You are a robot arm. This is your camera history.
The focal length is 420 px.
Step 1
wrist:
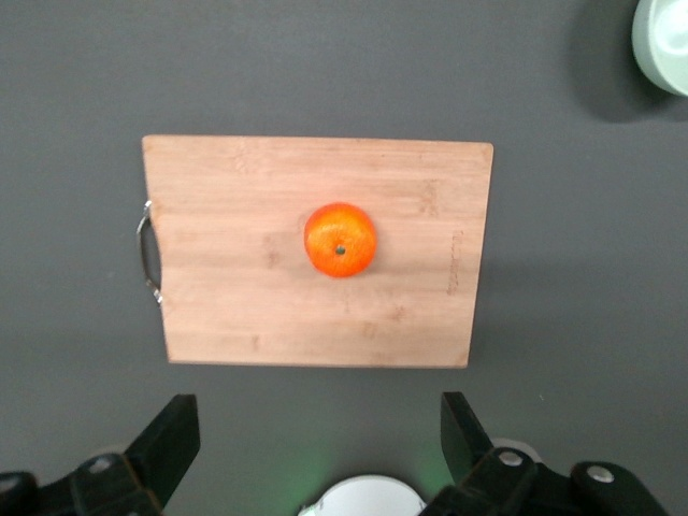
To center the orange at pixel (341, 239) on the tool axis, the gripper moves 0cm right and 6cm up.
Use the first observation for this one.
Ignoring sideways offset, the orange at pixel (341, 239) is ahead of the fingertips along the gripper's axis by 21cm.
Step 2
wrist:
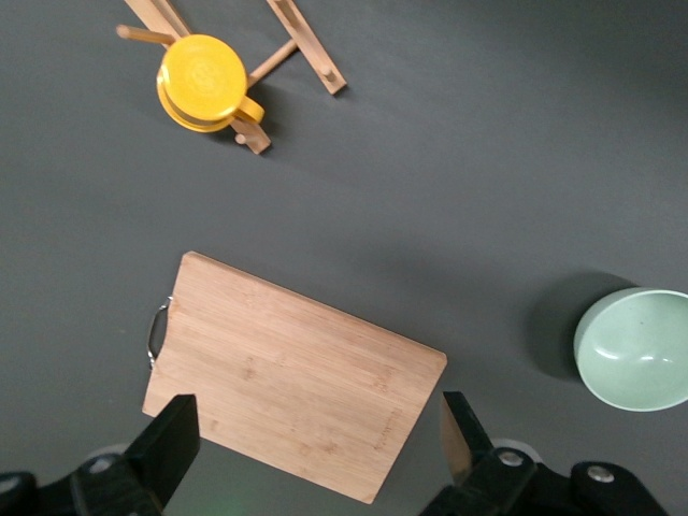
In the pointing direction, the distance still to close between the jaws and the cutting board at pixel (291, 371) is 34cm.
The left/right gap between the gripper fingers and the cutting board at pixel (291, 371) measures 6cm left.
